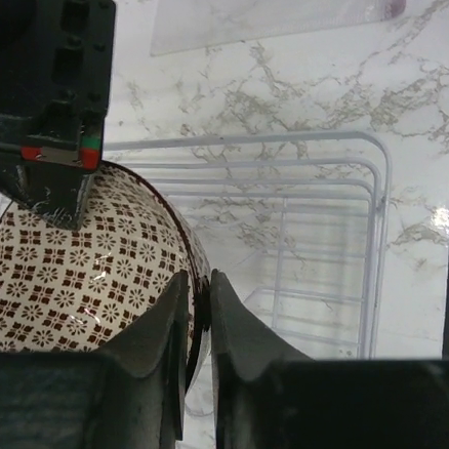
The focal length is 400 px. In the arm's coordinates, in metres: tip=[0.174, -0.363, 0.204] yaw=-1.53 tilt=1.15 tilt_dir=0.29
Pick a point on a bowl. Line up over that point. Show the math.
Bowl: at (60, 290)
Spot straight below the gripper: (319, 297)
Offset right in the image ≈ -0.087 m
Offset up in the image ≈ 0.000 m
Image right, in the arm's axes = (cos(yaw), sin(yaw)) = (cos(-1.53), sin(-1.53)) = (0.041, -0.999)
Image up, in the arm's axes = (-sin(yaw), cos(yaw)) = (0.999, 0.041)
Move = offset right × image right + offset up × image up = -0.087 × (0.041, -0.999) + 0.000 × (0.999, 0.041) = (-0.004, 0.087) m
Goal = tip + move = (0.174, -0.363) + (-0.004, 0.087) = (0.170, -0.276) m
Length of the move = √((-0.004)² + 0.087²) = 0.087 m
Lined up already (within 0.02 m)? 0.087 ≥ 0.02, so no
